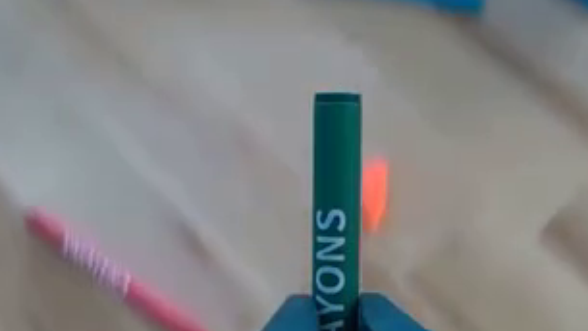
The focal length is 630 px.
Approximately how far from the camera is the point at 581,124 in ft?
0.808

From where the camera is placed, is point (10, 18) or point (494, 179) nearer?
point (494, 179)

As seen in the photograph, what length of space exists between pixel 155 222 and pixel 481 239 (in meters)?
0.122

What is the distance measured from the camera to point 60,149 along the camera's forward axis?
0.812ft

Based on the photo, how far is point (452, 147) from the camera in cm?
24.4

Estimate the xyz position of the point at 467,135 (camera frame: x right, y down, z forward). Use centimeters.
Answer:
(6.7, -1.1, 24.6)

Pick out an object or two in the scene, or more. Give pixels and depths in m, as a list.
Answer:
- dark green crayon [332, 233]: 0.098 m

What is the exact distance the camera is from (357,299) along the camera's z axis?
100 millimetres

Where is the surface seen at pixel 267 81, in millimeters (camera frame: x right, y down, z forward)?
(-11, -33, 255)

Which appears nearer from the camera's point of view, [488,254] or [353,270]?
[353,270]

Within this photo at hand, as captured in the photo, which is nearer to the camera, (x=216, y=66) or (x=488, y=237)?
(x=488, y=237)

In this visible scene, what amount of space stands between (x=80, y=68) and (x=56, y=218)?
0.064 meters

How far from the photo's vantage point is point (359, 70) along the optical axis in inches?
10.08

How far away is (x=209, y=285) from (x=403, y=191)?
81 millimetres

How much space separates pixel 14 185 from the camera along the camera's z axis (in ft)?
0.796

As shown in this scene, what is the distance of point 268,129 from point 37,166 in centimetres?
9.2

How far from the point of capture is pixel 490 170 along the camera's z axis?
0.241 metres

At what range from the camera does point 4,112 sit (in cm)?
25.3
